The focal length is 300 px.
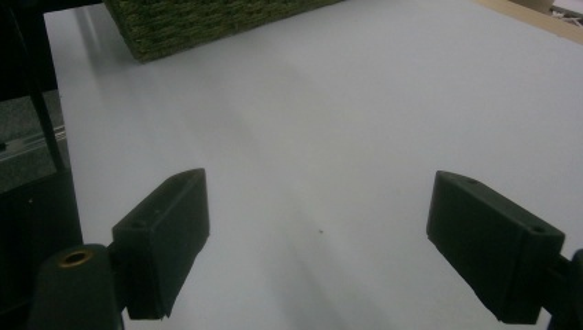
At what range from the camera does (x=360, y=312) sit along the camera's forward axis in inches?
6.35

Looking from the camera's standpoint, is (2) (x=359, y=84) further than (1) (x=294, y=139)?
Yes

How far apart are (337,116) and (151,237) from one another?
8.55 inches

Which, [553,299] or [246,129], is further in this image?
[246,129]

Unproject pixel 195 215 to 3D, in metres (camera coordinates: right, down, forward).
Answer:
(-0.027, 0.014, 0.085)

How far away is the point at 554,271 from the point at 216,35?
0.357 metres

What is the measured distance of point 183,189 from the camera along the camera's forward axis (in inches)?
3.20

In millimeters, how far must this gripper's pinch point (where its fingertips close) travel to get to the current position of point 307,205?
95

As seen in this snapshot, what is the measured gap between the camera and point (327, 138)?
244 mm

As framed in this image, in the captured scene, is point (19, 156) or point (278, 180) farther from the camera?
point (19, 156)

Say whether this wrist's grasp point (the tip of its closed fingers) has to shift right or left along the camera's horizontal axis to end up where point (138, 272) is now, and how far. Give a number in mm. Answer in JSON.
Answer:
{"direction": "left", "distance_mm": 42}

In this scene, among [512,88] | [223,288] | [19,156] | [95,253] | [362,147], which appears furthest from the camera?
[19,156]

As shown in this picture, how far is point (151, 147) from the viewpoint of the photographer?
0.242m

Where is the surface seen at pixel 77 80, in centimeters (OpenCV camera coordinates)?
(-21.8, -8.6, 30.3)

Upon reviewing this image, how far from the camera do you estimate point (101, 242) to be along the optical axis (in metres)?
0.190

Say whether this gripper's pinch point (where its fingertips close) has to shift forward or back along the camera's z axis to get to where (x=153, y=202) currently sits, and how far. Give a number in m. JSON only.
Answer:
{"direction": "back", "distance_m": 0.039}

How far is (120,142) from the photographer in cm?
24.7

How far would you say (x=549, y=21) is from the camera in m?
0.400

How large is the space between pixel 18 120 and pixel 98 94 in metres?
1.368

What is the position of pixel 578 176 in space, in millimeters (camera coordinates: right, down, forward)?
(206, 8, 214)

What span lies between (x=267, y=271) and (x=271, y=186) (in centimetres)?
6.1

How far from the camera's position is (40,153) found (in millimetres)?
1140

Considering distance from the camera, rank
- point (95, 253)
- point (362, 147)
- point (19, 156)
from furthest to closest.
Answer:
1. point (19, 156)
2. point (362, 147)
3. point (95, 253)

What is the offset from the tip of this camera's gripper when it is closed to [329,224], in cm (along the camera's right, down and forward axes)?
(1.6, 3.2, 8.3)

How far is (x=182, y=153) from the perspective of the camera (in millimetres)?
238

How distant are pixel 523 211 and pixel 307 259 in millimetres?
128

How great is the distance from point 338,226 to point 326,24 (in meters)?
0.275
